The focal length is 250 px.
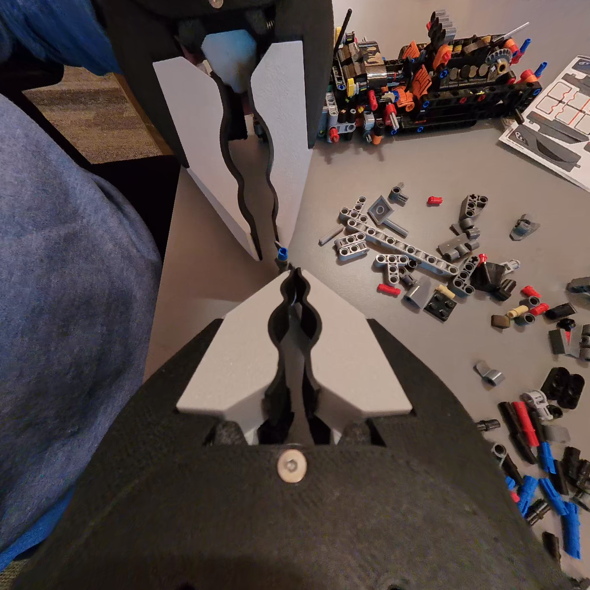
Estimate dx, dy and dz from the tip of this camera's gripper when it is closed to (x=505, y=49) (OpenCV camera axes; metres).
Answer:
(0.185, -0.203, 0.067)

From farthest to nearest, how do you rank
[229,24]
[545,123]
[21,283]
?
[545,123]
[21,283]
[229,24]

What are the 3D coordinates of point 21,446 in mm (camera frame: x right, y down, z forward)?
(-168, 93, 153)

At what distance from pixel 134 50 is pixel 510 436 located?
0.274 m

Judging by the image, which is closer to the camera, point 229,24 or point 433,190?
point 229,24

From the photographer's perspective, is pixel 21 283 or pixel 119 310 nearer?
pixel 21 283

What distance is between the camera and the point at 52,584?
0.119 ft

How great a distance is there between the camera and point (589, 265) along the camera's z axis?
182mm

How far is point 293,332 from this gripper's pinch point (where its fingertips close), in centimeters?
4.7

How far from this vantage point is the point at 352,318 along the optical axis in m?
0.095

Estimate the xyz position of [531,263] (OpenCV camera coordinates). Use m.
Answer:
(0.176, -0.023, 0.184)

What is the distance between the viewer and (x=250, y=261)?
0.634ft

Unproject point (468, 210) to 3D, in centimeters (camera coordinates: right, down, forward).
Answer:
(13.5, -6.6, 19.3)

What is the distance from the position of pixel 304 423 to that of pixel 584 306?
0.210 m

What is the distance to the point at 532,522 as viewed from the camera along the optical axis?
13.1cm

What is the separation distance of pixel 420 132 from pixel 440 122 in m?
0.016

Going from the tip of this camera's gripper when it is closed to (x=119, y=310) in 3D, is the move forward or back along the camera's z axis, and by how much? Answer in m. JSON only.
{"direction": "forward", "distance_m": 0.049}

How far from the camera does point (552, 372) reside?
158 millimetres

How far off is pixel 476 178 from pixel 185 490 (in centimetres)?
27.6

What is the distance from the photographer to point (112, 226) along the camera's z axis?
8.21 inches

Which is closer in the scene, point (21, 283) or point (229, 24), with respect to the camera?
point (229, 24)

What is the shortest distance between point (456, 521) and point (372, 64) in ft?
0.905

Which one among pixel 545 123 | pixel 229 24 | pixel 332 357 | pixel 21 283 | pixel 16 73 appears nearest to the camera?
pixel 332 357

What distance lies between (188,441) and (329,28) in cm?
15.9

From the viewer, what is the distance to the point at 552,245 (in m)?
0.188

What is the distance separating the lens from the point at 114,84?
142.2 centimetres

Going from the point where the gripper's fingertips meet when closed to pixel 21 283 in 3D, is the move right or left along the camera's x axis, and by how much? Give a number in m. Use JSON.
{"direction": "left", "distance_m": 0.161}
